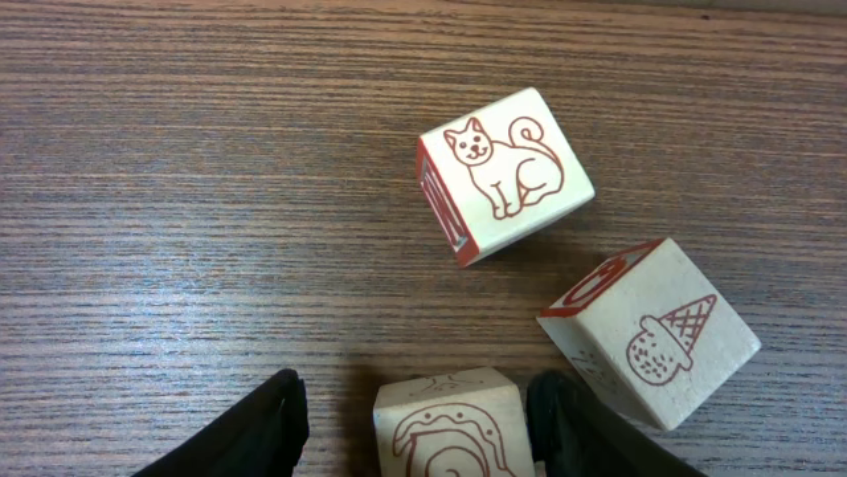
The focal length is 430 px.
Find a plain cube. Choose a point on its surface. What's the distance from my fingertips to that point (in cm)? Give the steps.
Where the fingertips would meet: at (419, 391), depth: about 9.5 cm
Plain cube: at (447, 418), depth: about 8.6 cm
Ahead = object depth - fingertip depth = 8.6 - 9.5 = -0.9 cm
Right of the fingertips: about 0.6 cm
Down from the fingertips: about 0.2 cm
Straight-line distance = sqrt(ahead^2 + right^2 + down^2) = sqrt((-0.9)^2 + 0.6^2 + 0.2^2) = 1.1 cm
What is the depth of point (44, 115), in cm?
12.7
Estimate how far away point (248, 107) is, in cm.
12.9
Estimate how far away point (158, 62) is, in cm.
13.1
